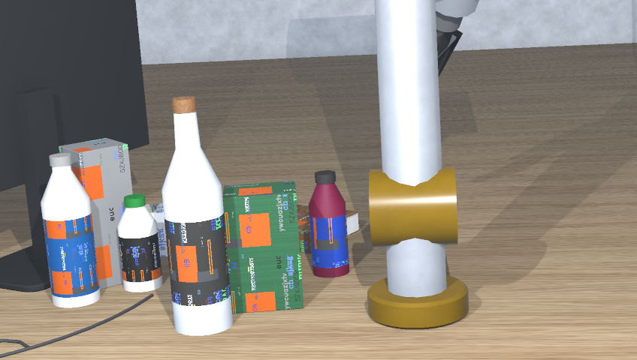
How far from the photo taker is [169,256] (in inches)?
59.54

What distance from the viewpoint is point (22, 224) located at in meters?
2.124

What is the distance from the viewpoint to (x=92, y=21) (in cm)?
190.8

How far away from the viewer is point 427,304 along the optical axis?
1477mm

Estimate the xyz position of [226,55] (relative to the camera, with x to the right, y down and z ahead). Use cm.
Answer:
(-32.5, -44.2, 419.6)

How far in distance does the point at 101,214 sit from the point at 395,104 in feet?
1.625

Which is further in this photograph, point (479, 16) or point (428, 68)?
point (479, 16)

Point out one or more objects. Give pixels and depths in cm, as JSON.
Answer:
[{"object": "bottle", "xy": [139, 247], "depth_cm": 168.9}]

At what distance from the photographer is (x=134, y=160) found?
2616mm

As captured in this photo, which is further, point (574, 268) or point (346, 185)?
point (346, 185)

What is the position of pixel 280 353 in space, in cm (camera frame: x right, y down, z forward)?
(-4.6, 21.1, 143.7)

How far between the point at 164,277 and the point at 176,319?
24.0 cm

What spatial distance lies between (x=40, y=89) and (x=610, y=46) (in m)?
2.586

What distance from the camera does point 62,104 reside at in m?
1.862

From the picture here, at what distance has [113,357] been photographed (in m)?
1.460

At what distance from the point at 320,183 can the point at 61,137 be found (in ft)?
1.462

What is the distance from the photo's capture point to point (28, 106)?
1.762 meters

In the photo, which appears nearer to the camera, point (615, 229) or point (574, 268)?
point (574, 268)
